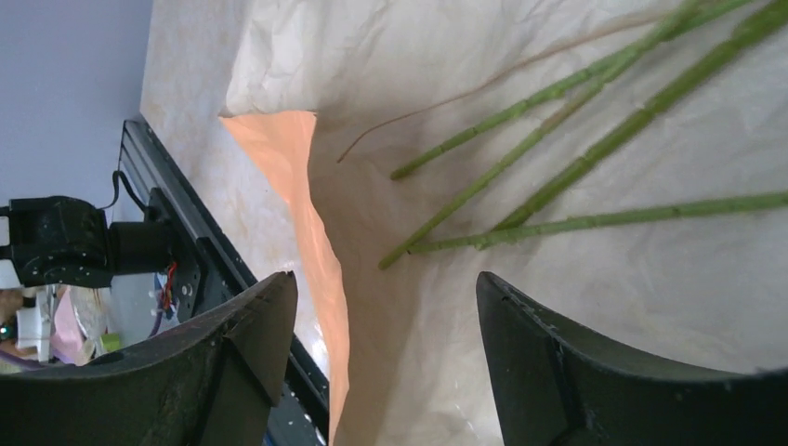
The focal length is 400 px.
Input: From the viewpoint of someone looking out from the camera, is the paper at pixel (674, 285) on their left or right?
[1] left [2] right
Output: [2] right
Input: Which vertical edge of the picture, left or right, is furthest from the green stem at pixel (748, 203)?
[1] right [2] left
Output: [2] left
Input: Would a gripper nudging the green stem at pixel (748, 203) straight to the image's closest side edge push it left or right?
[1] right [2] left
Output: [1] right
